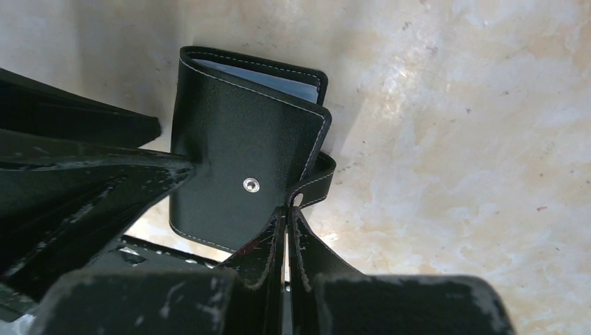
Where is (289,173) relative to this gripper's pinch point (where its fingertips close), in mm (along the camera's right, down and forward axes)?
(1, -19, 1)

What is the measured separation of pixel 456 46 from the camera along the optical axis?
0.462ft

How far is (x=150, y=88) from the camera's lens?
16.2 centimetres

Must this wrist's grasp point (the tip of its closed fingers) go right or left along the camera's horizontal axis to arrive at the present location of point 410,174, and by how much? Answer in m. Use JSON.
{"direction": "right", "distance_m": 0.071}

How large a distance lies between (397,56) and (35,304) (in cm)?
18.1

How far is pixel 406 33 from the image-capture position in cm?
14.0

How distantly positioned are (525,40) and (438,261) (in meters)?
0.14

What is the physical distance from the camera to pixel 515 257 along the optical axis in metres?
0.20

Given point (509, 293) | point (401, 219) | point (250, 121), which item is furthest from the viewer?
point (509, 293)

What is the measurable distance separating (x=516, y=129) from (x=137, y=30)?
0.661 feet

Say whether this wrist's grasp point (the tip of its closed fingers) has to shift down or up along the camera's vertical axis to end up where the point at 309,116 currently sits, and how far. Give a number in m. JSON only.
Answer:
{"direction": "up", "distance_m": 0.044}

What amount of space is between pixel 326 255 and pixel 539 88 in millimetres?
143

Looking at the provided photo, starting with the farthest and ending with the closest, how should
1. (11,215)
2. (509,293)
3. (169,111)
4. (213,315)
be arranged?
(509,293)
(169,111)
(11,215)
(213,315)

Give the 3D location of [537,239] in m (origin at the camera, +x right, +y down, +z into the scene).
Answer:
(0.155, 0.045, 0.191)

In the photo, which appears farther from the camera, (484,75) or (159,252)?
(159,252)

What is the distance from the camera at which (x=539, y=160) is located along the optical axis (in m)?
0.17

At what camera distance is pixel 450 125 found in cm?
15.9

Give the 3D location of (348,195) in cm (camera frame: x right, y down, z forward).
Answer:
(3.2, 1.6, 18.5)

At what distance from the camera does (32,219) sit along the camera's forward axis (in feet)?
0.34

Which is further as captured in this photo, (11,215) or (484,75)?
(484,75)

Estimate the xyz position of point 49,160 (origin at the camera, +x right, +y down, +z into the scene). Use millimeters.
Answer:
(-78, -3, 95)

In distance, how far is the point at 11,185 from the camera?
96 mm

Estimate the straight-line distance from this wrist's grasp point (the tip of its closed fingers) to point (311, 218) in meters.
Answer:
0.05

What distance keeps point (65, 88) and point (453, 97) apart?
8.23 inches

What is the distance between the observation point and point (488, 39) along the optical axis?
0.14 meters

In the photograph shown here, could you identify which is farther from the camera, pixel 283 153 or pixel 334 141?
pixel 334 141

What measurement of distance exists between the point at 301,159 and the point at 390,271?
12.1 centimetres
